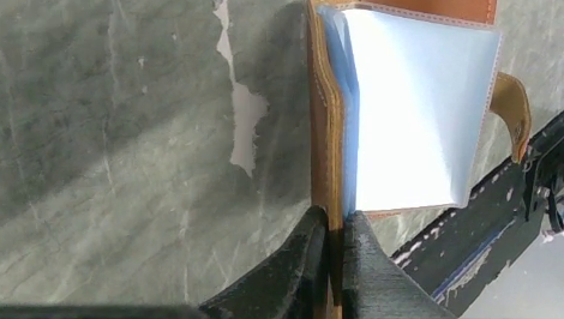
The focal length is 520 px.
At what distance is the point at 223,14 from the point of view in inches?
7.21

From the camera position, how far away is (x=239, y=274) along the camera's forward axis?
229mm

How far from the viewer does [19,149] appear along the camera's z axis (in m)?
0.15

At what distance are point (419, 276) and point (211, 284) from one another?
0.18 m

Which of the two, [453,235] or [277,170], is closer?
[277,170]

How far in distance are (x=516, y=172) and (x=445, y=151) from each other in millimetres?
247

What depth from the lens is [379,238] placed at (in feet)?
0.98

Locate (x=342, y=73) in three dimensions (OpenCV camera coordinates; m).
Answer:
(0.018, -0.025, 0.148)

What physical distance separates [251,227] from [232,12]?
9.0cm

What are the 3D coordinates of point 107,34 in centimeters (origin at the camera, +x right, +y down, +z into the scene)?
(-5.0, -3.7, 16.0)

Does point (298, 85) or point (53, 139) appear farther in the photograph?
point (298, 85)

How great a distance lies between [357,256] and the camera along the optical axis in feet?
0.34

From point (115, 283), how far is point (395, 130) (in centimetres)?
11.4

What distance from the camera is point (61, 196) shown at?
0.17m

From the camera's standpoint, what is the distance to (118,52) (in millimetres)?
164

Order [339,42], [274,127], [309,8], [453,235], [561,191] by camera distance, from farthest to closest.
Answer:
[561,191] → [453,235] → [274,127] → [309,8] → [339,42]

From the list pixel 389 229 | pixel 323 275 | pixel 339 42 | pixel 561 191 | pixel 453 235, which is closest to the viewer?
pixel 323 275

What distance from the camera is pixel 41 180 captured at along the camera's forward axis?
0.531 feet

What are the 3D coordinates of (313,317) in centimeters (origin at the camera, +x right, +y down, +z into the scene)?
(0.6, 2.8, 9.1)

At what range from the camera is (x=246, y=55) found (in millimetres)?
195

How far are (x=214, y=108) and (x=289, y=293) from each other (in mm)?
118

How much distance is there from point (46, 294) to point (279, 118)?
102mm

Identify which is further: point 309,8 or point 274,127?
point 274,127
